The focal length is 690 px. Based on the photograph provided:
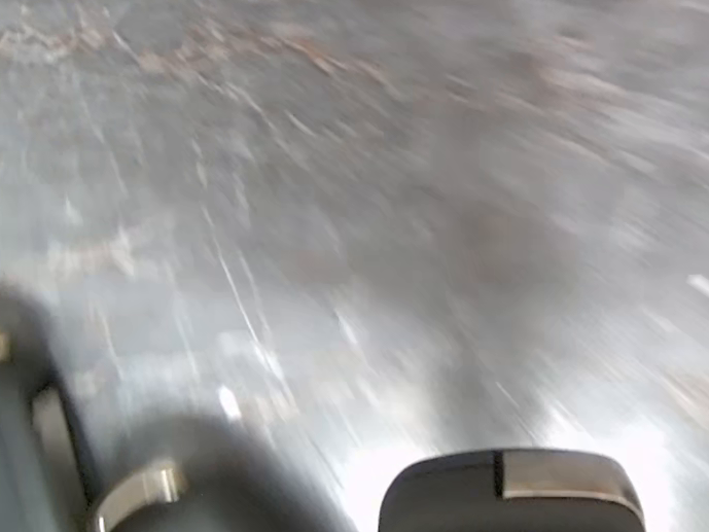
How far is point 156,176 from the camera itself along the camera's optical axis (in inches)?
5.36

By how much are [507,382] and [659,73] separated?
0.206ft

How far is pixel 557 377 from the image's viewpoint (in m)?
0.133

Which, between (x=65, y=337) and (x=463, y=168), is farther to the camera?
(x=65, y=337)

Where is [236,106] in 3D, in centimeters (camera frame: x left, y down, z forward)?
(1.9, -2.7, 13.1)

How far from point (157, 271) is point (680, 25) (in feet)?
0.346

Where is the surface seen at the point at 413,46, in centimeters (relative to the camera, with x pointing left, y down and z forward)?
(-1.1, -3.7, 12.3)

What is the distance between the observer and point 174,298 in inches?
5.58

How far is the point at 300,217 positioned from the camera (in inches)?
5.27

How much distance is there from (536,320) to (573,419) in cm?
2.2

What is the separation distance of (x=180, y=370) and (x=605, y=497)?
0.305 ft

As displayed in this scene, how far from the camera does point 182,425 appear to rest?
0.148m

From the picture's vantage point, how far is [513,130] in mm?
123

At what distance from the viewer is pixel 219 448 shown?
0.487 ft

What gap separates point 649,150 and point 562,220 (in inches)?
0.81

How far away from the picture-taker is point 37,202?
14.1cm

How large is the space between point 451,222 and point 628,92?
4.0 centimetres

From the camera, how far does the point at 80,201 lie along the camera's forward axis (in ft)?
0.458

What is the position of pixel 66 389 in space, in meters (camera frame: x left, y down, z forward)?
(0.053, 0.022, 0.150)

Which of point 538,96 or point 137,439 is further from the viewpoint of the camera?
point 137,439
